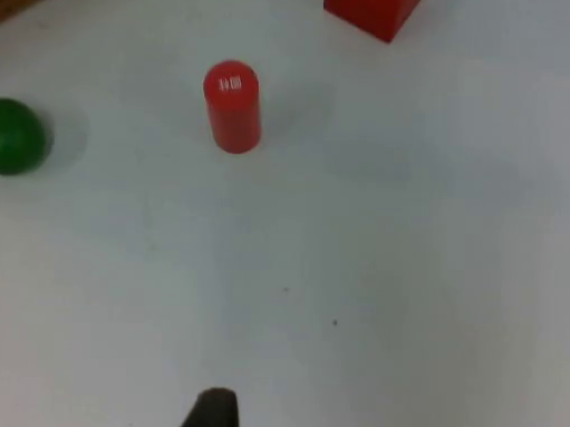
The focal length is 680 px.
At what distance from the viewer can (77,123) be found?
1.385ft

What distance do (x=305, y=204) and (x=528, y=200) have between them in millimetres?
130

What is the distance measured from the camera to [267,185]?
407 millimetres

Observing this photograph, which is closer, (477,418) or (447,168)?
(477,418)

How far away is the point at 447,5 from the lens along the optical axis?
1.491 ft

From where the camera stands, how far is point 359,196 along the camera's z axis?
0.405 m

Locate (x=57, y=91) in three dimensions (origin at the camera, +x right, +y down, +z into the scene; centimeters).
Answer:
(-14.3, -7.6, 43.0)

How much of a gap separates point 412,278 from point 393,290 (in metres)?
0.013

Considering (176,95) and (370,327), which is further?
(176,95)

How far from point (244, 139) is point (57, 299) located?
5.54 inches

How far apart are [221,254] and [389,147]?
121 mm

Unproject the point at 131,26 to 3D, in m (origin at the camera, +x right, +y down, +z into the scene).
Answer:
(-0.100, -0.121, 0.449)

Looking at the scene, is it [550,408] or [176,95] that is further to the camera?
[176,95]

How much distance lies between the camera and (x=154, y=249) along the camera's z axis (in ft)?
1.287

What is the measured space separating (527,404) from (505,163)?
14.1 centimetres

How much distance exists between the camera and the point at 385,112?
1.396 feet

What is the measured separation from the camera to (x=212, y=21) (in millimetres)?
450

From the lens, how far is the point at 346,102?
0.428 metres

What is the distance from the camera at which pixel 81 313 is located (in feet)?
1.241

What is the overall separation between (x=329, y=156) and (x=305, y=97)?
0.142 ft

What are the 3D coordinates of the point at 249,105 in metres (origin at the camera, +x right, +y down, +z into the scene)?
(-0.019, -0.057, 0.364)
